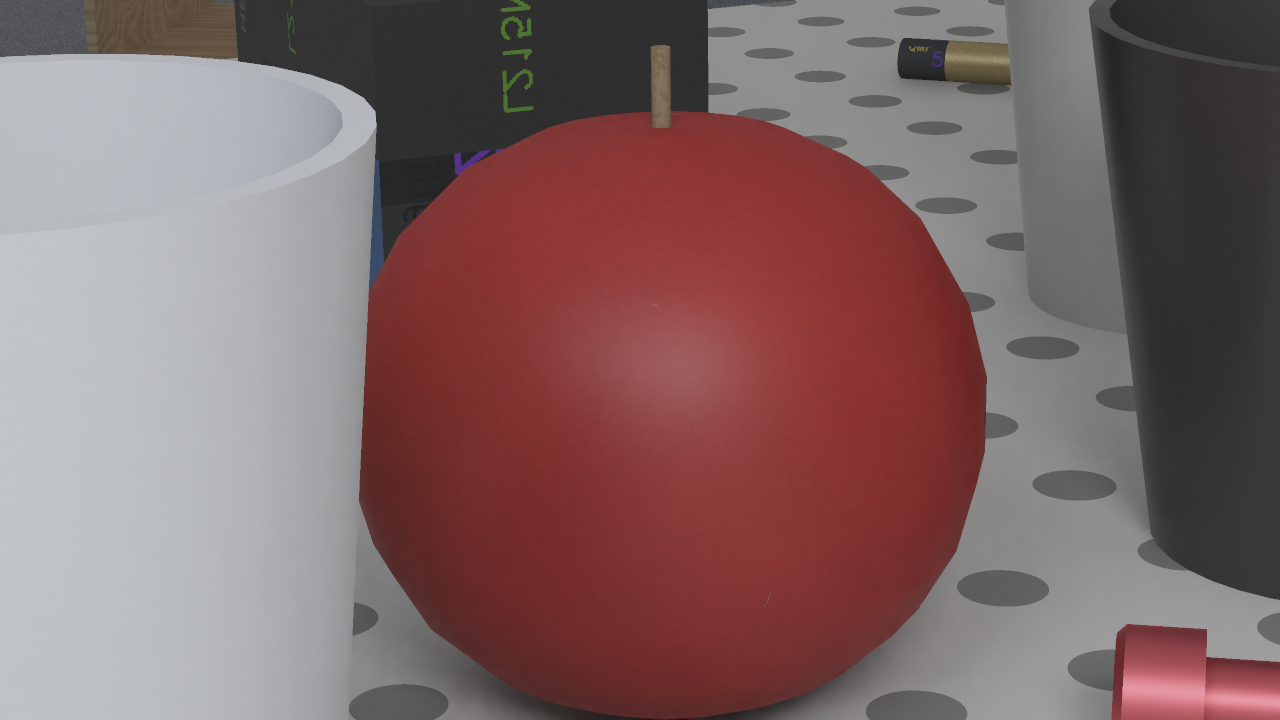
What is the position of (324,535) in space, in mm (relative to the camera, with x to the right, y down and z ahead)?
(-28, 15, 244)

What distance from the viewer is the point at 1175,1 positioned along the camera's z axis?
42.4 centimetres

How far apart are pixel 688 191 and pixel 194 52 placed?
65.52 inches

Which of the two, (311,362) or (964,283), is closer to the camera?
(311,362)

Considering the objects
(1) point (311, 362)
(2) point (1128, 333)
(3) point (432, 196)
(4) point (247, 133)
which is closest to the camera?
(1) point (311, 362)

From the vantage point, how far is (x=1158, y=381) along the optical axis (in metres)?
0.402

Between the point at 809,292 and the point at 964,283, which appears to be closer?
the point at 809,292

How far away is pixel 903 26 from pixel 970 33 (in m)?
0.021

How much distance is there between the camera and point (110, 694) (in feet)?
0.758

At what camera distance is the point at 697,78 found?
51.1 centimetres

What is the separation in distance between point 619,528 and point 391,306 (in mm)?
44

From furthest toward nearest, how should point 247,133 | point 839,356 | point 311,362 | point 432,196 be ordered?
1. point 432,196
2. point 839,356
3. point 247,133
4. point 311,362

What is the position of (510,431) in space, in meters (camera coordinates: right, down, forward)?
(-0.015, 0.008, 0.328)

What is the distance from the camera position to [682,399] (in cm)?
32.3

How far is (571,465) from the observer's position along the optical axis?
325 millimetres

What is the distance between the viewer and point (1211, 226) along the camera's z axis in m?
0.380

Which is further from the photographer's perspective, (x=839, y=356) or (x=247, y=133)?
(x=839, y=356)

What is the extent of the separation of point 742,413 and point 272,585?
0.097m

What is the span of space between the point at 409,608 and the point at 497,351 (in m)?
0.083

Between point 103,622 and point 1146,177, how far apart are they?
20.3 cm

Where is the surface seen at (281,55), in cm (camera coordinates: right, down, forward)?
(-7.3, -6.2, 56.2)

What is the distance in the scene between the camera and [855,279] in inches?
13.16

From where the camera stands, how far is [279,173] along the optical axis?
22.9 centimetres
